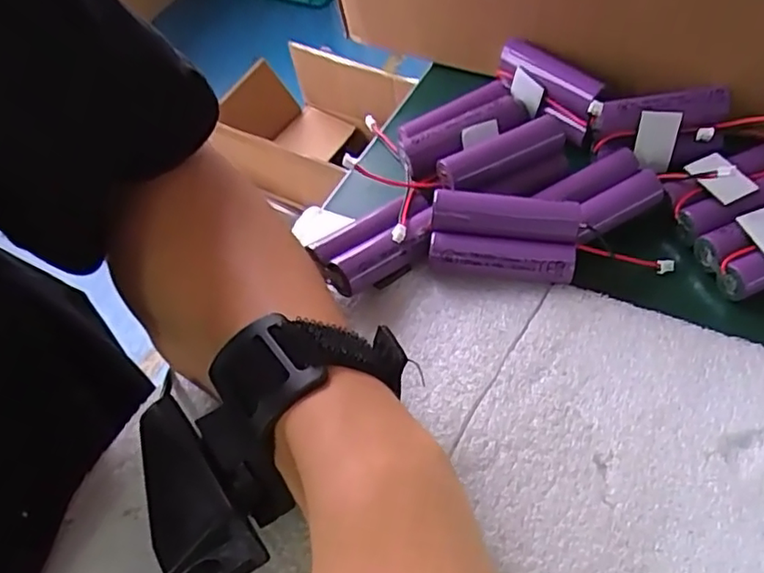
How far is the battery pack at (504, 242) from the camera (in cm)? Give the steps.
Edges: (431, 227), (577, 242)
True size ≈ 6.8 cm
Size in pixels = √((577 - 431)² + (242 - 227)²) = 147 px
Focal length ≈ 590 px
Distance = focal length · true size / size in pixels = 590 · 6.8 / 147 = 27.3 cm
